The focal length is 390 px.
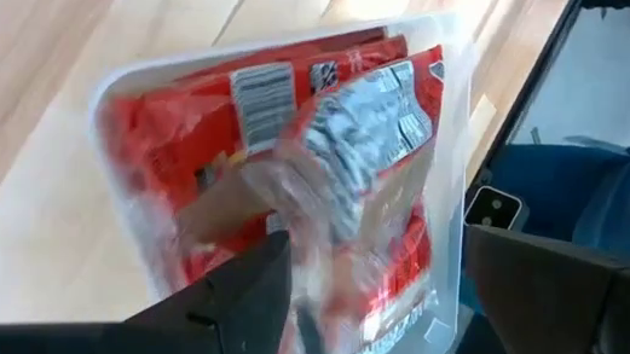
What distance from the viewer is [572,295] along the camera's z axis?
63 mm

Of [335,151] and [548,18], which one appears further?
[548,18]

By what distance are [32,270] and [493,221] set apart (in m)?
0.340

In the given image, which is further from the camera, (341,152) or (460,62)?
(460,62)

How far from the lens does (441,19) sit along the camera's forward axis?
0.290 meters

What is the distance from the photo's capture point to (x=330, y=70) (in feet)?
0.579

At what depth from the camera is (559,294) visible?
6.6cm

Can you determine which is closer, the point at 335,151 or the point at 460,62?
the point at 335,151

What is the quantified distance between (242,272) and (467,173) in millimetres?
317

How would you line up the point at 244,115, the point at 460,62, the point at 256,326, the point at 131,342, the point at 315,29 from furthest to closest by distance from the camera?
the point at 460,62, the point at 315,29, the point at 244,115, the point at 256,326, the point at 131,342

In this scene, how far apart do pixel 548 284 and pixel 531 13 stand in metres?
0.371

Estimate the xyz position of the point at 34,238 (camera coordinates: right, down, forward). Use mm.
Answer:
(-128, 28, 187)

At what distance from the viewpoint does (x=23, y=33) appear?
16.4 centimetres

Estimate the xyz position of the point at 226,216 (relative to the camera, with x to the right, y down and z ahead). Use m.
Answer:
(-0.036, 0.016, 0.164)

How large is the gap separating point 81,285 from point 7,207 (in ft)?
0.172

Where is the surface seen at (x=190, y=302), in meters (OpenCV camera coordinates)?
(-0.022, 0.022, 0.070)

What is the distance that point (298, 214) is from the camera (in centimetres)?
17.1

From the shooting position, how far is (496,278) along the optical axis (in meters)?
0.090

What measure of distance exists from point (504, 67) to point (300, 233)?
28.6 cm

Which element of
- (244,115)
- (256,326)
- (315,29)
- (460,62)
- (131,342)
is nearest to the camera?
(131,342)

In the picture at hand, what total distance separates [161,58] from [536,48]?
35.5 cm

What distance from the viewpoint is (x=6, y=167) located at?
17.4cm

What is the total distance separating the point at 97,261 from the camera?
0.207 meters
